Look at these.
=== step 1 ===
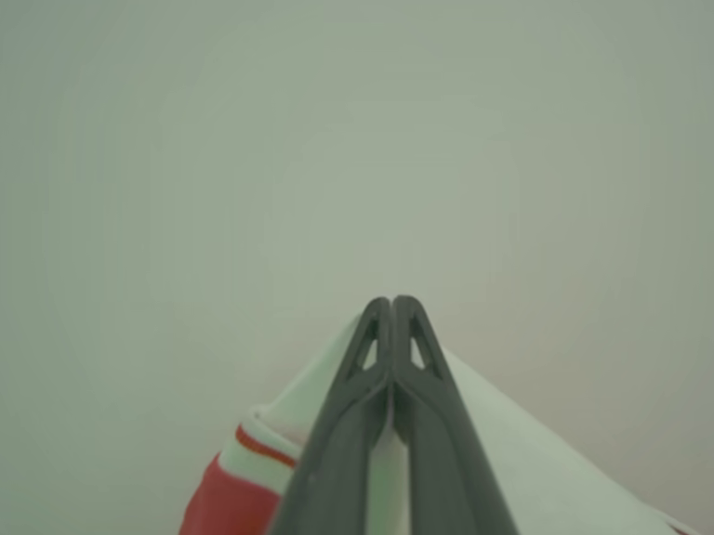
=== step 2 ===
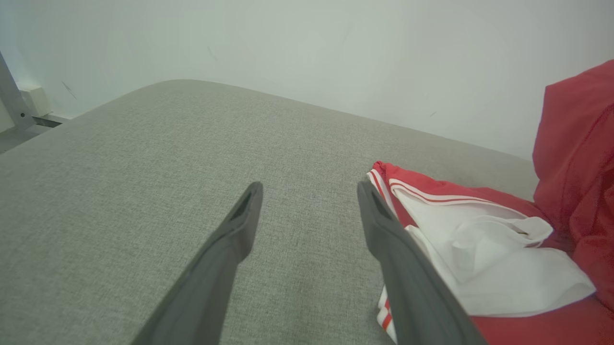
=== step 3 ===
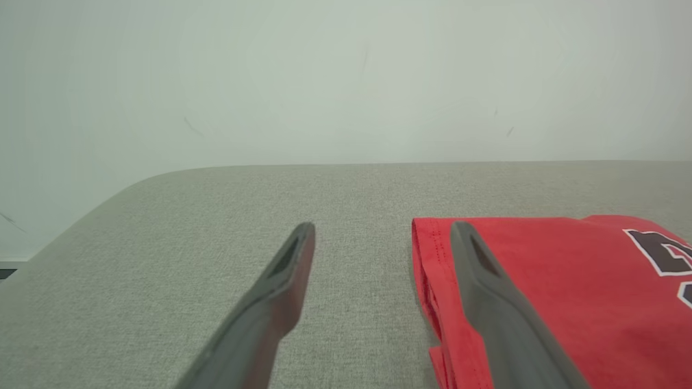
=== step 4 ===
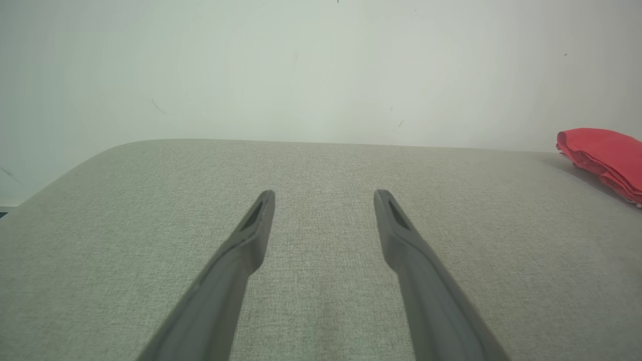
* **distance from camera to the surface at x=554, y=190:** 347 mm
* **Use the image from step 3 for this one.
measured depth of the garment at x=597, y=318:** 163 mm
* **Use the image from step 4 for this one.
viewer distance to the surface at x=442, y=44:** 547 mm
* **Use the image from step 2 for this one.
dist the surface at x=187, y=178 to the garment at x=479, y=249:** 269 mm
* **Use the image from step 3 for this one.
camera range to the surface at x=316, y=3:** 559 mm
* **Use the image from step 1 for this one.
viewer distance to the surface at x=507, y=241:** 289 mm
